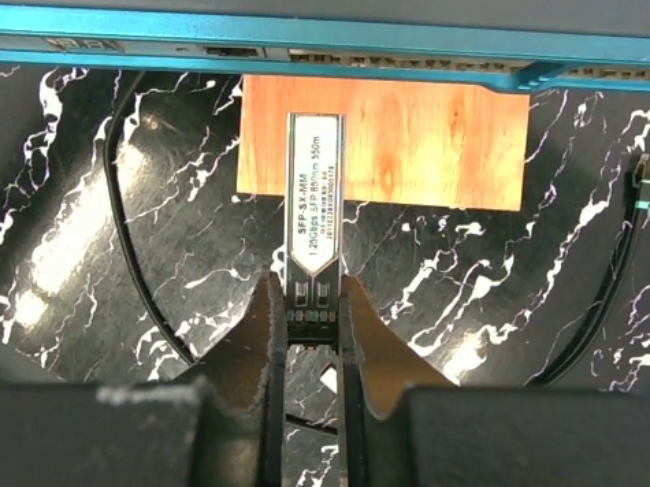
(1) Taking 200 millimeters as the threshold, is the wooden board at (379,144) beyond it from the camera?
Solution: yes
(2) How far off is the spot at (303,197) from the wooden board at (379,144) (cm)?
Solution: 29.3 centimeters
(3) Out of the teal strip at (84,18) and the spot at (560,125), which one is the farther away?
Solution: the spot at (560,125)
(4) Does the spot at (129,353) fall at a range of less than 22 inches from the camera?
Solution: yes
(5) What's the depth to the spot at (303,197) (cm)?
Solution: 12.6 centimeters
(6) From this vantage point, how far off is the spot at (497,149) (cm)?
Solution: 41.5 centimeters
